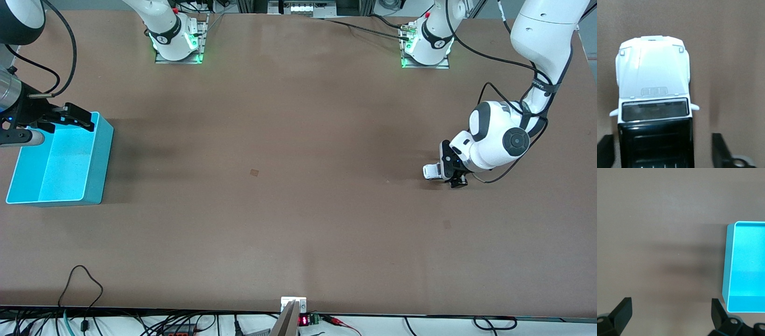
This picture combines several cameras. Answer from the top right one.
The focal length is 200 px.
| Hand cam up/down from the gripper's centerline for the white jeep toy seen at x=654, y=110 | Up |
| camera depth of the white jeep toy seen at x=654, y=110 | 11.8 centimetres |
| the white jeep toy seen at x=654, y=110 lateral offset from the fingertips | Left 0.2 centimetres |
